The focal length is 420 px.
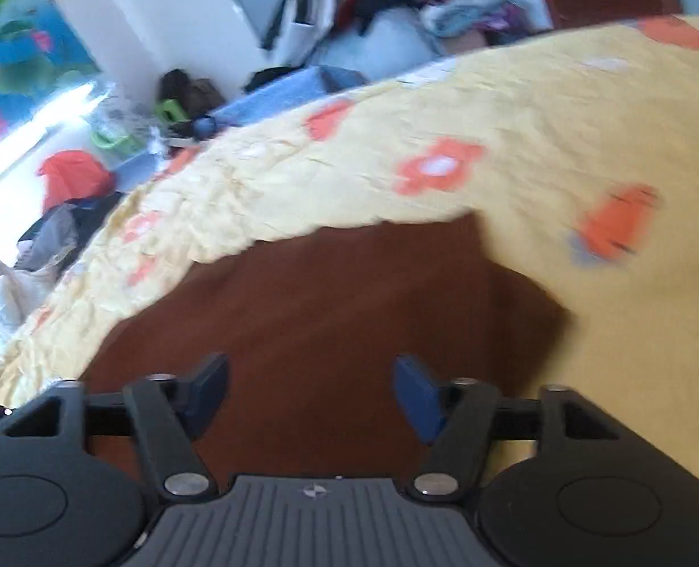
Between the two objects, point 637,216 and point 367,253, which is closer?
point 637,216

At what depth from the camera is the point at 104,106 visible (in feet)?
7.177

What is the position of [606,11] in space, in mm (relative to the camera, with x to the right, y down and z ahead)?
(1493, -1481, 1679)

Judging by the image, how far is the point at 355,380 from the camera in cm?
26.8

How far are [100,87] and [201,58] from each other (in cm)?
76.8

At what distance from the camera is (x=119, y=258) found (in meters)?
0.657

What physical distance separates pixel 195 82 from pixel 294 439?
3.141 m

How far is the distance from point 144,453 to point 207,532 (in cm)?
2.4

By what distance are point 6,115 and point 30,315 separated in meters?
2.003

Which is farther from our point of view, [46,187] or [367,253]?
[46,187]

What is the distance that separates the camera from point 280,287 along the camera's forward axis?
37.9cm

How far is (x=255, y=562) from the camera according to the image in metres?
0.042

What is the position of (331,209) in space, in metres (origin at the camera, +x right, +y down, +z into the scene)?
(-0.019, -0.079, 0.444)

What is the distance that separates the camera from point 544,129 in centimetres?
36.6

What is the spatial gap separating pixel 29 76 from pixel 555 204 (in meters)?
2.881

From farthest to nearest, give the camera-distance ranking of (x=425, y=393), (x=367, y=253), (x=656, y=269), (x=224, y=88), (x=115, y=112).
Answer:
(x=224, y=88), (x=115, y=112), (x=367, y=253), (x=656, y=269), (x=425, y=393)

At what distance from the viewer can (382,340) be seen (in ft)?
0.919

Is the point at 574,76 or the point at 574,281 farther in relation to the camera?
the point at 574,76

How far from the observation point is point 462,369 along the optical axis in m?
0.235

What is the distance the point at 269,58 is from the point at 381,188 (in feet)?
8.130

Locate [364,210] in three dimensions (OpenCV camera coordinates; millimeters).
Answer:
(15, -71, 411)

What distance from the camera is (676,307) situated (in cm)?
18.7

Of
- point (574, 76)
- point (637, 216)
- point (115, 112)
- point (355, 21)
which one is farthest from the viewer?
point (115, 112)
